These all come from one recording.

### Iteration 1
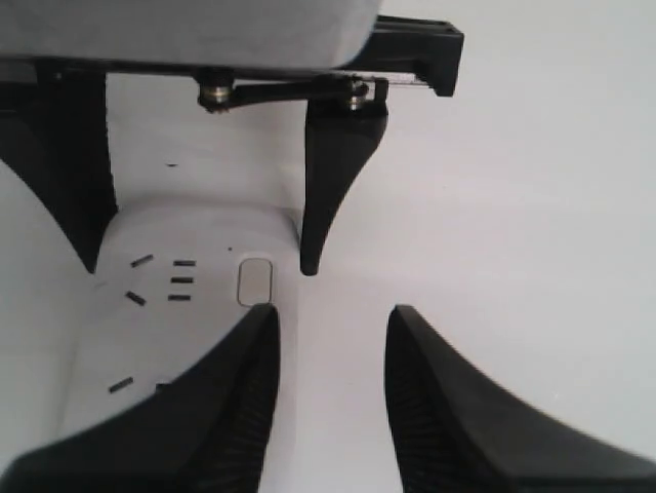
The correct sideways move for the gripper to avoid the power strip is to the right.
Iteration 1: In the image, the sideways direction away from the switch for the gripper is right.

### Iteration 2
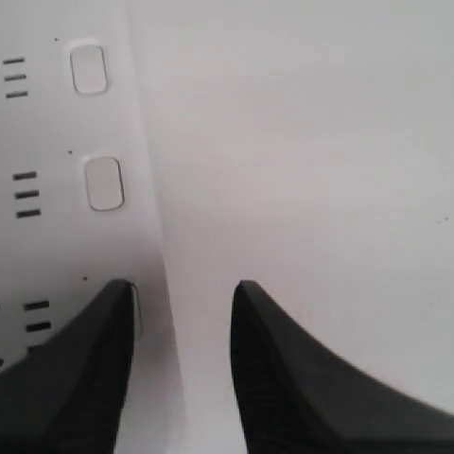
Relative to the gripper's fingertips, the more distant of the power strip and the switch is the switch.
